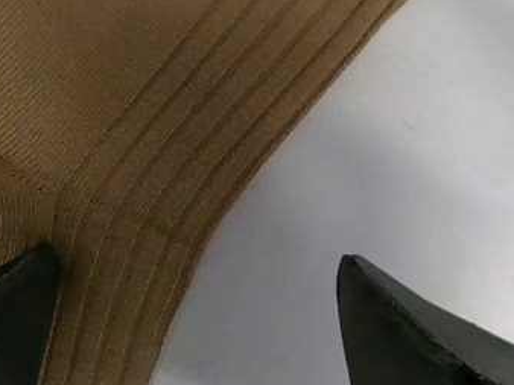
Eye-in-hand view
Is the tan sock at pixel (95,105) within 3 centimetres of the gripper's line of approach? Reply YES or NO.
NO.
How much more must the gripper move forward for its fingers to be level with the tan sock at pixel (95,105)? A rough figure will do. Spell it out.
Two centimetres.
